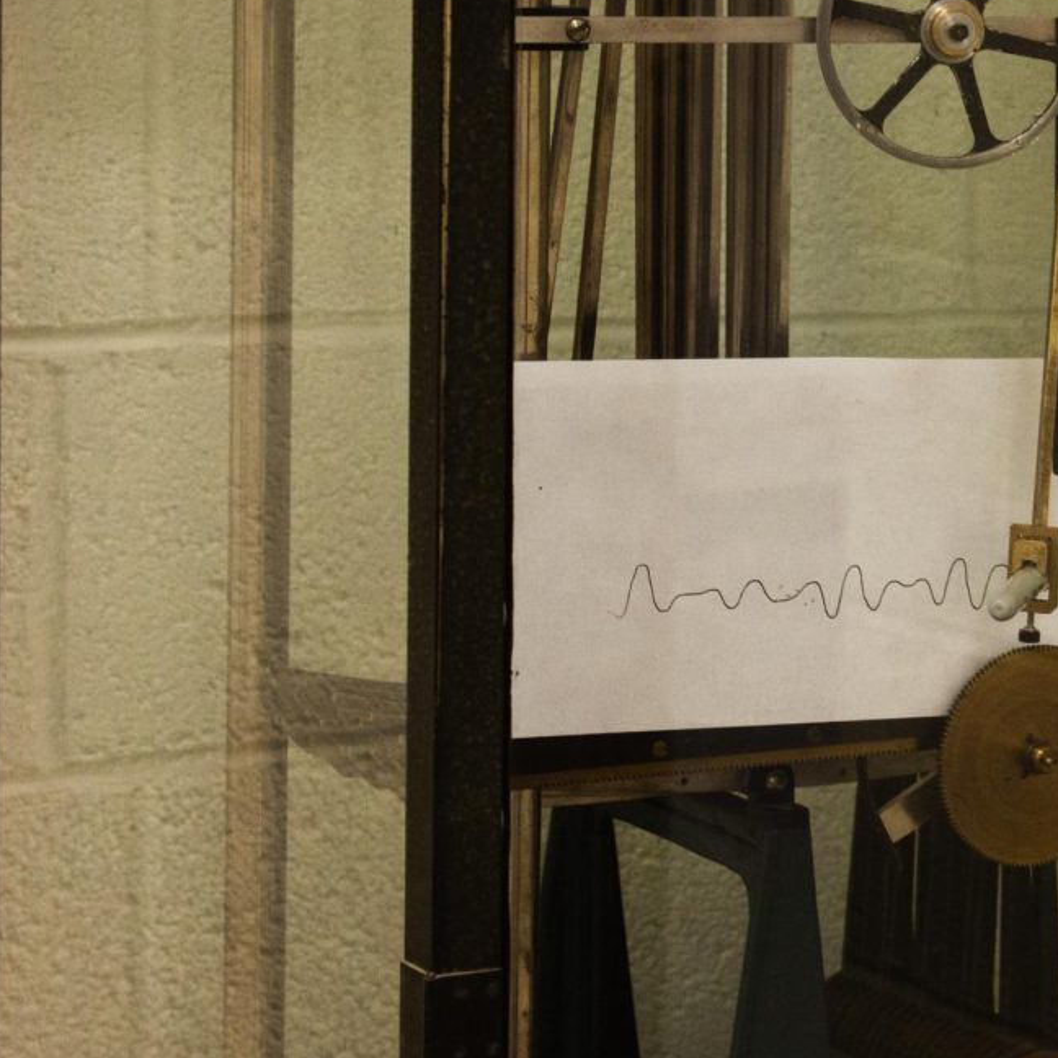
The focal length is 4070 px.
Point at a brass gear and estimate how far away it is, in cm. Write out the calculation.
Position in the image: (1027, 753)
Endpoints: (996, 861), (1057, 645)
Size in the image = √((1057 − 996)² + (861 − 645)²) = 224 px
Actual size ≈ 8.1 cm
Depth = focal length × actual size / size in the image = 4070 × 8.1 / 224 = 147.2 cm
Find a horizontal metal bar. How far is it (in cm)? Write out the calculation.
Position in the image: (732, 31)
Endpoints: (516, 26), (1053, 31)
Size in the image = √((1053 − 516)² + (31 − 26)²) = 537 px
Actual size ≈ 18.3 cm
Depth = focal length × actual size / size in the image = 4070 × 18.3 / 537 = 138.7 cm
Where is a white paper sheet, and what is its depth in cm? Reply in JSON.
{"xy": [777, 536], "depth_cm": 141.5}
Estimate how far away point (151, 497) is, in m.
1.41
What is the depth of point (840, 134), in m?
1.41
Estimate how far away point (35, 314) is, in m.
1.43
